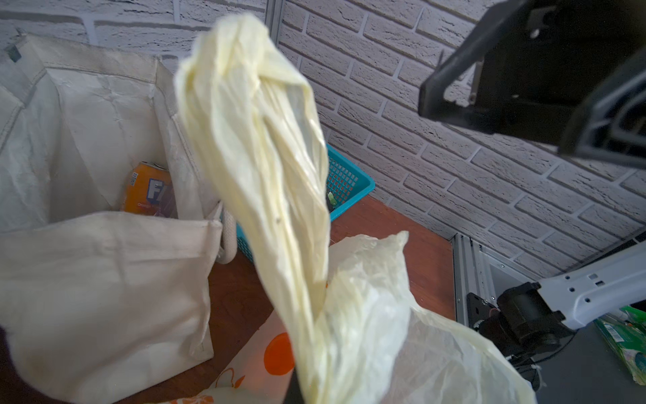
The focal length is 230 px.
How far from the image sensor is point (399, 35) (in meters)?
0.533

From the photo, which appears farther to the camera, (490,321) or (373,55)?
(373,55)

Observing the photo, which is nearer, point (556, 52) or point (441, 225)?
point (556, 52)

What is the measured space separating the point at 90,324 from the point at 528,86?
0.331m

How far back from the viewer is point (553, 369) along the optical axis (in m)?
0.454

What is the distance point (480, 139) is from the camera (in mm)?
563

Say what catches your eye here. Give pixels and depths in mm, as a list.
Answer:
- orange soda can [148,188]: 338 mm

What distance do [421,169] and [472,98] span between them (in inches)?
21.96

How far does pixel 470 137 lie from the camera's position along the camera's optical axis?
0.570m

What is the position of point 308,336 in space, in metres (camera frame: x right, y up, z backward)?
(-0.003, -0.041, -0.079)

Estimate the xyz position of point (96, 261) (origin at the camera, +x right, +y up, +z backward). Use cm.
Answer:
(-14.5, -3.1, -14.8)

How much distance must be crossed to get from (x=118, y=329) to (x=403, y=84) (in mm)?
671

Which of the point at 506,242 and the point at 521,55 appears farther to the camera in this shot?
the point at 506,242

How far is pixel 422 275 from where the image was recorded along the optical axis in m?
0.543

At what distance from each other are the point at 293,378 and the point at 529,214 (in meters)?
0.781

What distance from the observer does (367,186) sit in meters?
0.526

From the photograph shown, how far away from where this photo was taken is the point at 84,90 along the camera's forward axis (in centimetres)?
28.3

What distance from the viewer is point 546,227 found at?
598 millimetres
